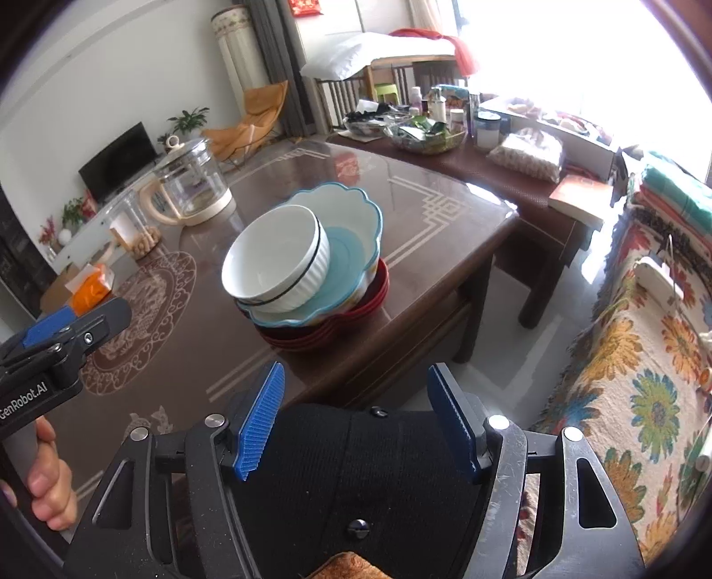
- In the actual world, point (377, 324) is how far from point (548, 377)? (Unit: inches)
- around 27.0 inches
- How much is the distance from point (264, 502) to point (462, 173)? (Unit: inches)
- around 29.2 inches
- what depth is point (462, 173) at
(Unit: inches)
- around 24.1 inches
- How far from the camera would you say point (533, 324) is? (Unit: inches)
- around 28.9 inches
